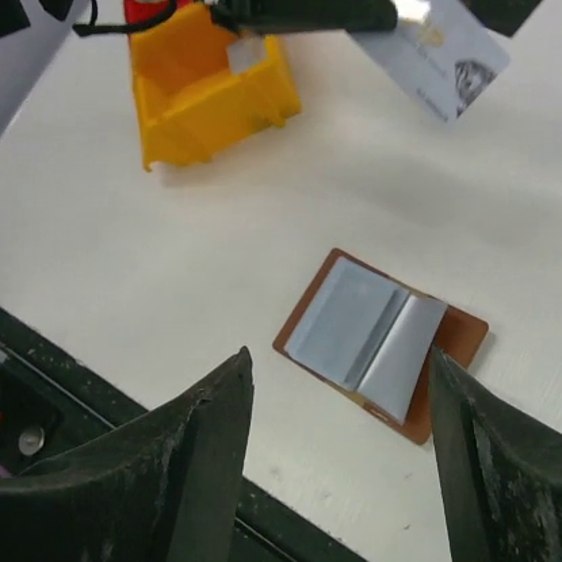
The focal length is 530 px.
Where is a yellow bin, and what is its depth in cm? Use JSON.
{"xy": [199, 107], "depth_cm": 48.3}
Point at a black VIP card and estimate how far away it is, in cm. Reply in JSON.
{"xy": [500, 3], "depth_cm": 49.9}
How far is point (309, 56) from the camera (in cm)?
55.2
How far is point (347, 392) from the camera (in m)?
0.430
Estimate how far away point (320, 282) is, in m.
0.464
